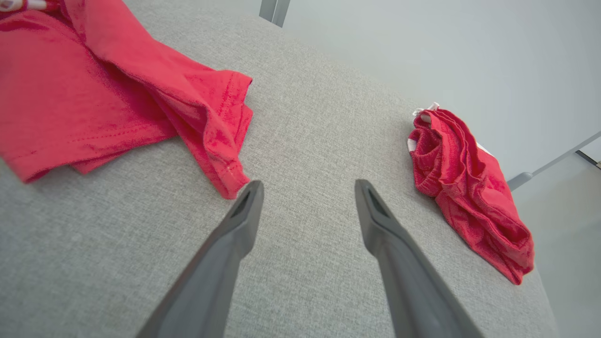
Based on this photo, what's the distance between pixel 115,254 and pixel 294,46 in millimeters?
Estimated: 330 mm.
How far do you reckon pixel 214,52 is from pixel 536,200 in millimeters?
About 1185 mm apart.
I'm wondering how far pixel 362,42 is from pixel 259,244. Report lengths in millimeters.
My estimate is 655 mm.
How far is pixel 294,46 from where the picture was taken in millimeters?
Pixel 294,46 sits about 341 mm away.
